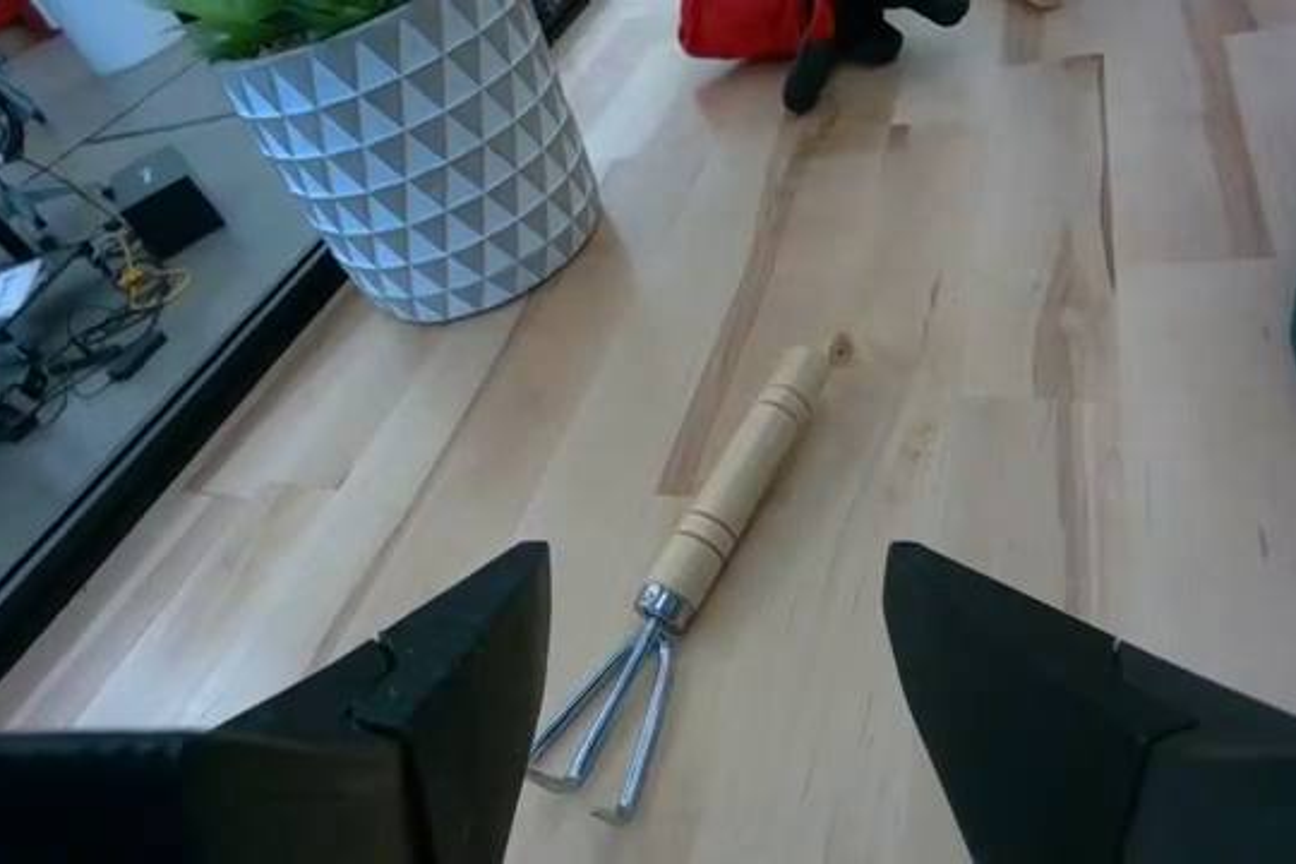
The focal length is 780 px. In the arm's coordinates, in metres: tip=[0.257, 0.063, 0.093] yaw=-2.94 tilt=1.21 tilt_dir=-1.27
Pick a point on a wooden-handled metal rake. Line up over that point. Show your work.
Wooden-handled metal rake: pixel (702, 565)
Spot straight below the gripper: (811, 838)
Gap right in the picture ≈ -0.017 m
Gap up in the picture ≈ 0.068 m
Picture right, in the arm's axes = (cos(yaw), sin(yaw)) = (cos(-2.94), sin(-2.94)) = (-0.980, -0.200)
Picture up, in the arm's axes = (-sin(yaw), cos(yaw)) = (0.200, -0.980)
Move = gap right × picture right + gap up × picture up = -0.017 × (-0.980, -0.200) + 0.068 × (0.200, -0.980) = (0.030, -0.063) m
Target = tip + move = (0.257, 0.063) + (0.030, -0.063) = (0.287, 0.000) m
Length of the move = √(0.030² + (-0.063)²) = 0.070 m
Lined up before the move (within 0.02 m)? 0.070 ≥ 0.02, so no
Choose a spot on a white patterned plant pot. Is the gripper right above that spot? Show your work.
White patterned plant pot: pixel (426, 147)
Spot straight below the gripper: (811, 838)
Gap right in the picture ≈ -0.100 m
Gap up in the picture ≈ 0.232 m
Picture right, in the arm's axes = (cos(yaw), sin(yaw)) = (cos(-2.94), sin(-2.94)) = (-0.980, -0.200)
Picture up, in the arm's axes = (-sin(yaw), cos(yaw)) = (0.200, -0.980)
Move = gap right × picture right + gap up × picture up = -0.100 × (-0.980, -0.200) + 0.232 × (0.200, -0.980) = (0.144, -0.207) m
Target = tip + move = (0.257, 0.063) + (0.144, -0.207) = (0.401, -0.144) m
Length of the move = √(0.144² + (-0.207)²) = 0.252 m
Lined up (within 0.02 m)? 0.252 ≥ 0.02, so no
